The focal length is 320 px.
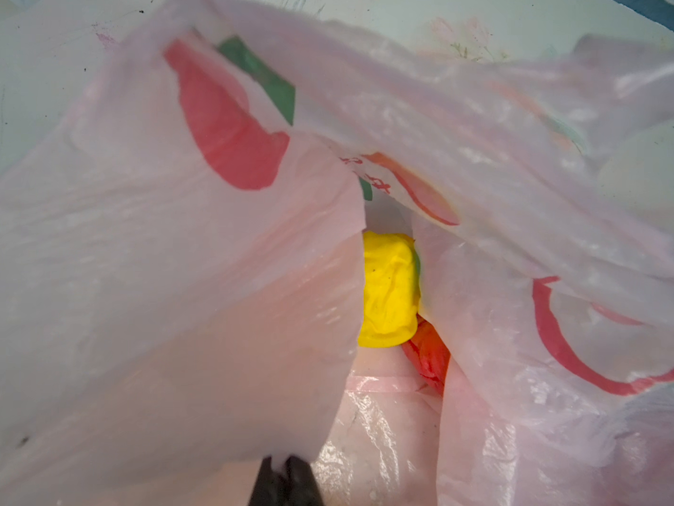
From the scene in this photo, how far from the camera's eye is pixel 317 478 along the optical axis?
7.82 inches

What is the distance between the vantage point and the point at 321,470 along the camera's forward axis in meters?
0.200

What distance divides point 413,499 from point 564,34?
434mm

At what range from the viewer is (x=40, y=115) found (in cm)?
18.5

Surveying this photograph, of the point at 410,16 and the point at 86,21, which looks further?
the point at 410,16

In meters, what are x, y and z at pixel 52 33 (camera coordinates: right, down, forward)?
(-0.199, -0.144, 0.199)

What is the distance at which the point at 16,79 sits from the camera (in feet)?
0.605

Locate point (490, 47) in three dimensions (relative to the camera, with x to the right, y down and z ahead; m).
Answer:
(0.140, -0.181, 0.341)

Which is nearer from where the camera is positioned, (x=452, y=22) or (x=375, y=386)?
(x=375, y=386)

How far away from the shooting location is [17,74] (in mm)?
185

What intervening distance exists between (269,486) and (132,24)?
11.45 inches

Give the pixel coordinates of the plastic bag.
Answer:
(134, 280)

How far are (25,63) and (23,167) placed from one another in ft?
0.236

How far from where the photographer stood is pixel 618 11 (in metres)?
0.420

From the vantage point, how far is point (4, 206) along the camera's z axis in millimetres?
165

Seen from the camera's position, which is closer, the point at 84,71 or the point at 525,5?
the point at 84,71

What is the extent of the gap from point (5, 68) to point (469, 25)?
15.10 inches

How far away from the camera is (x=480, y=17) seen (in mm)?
345
